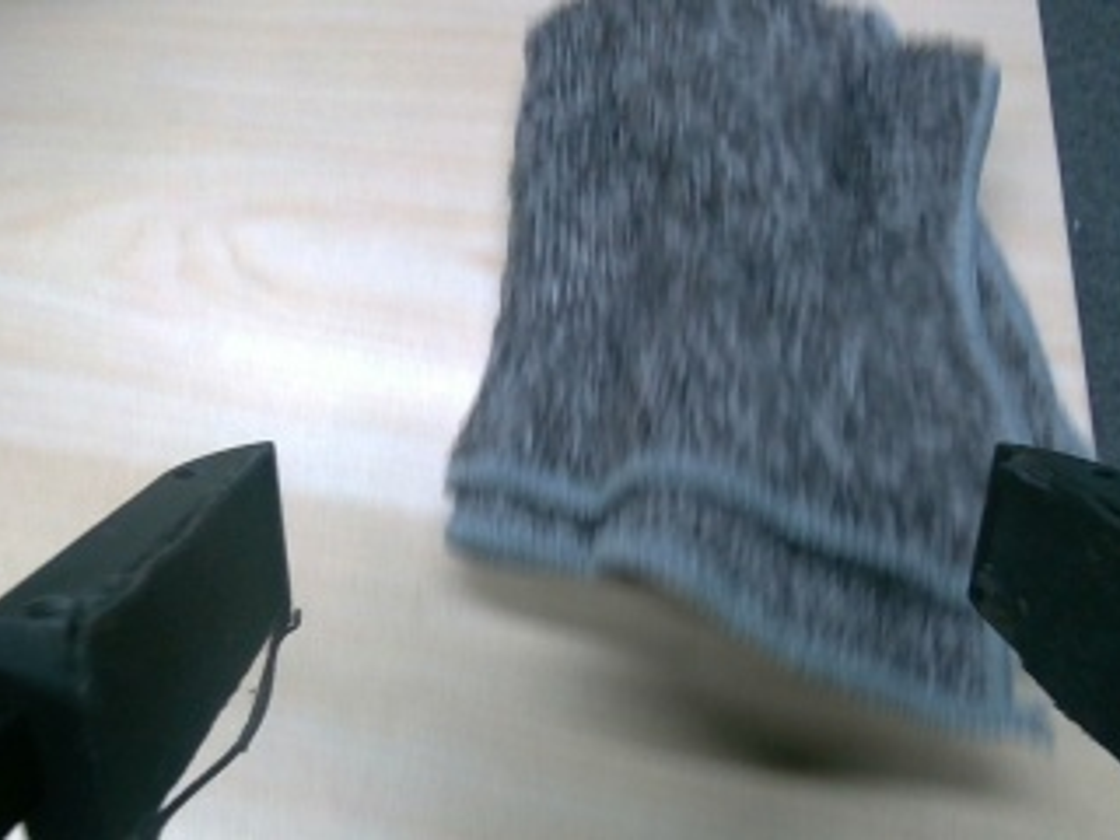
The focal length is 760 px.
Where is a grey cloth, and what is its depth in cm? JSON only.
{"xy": [775, 351], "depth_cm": 13.3}
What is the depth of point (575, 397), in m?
0.15
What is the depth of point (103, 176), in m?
0.22
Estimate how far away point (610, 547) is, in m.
0.12
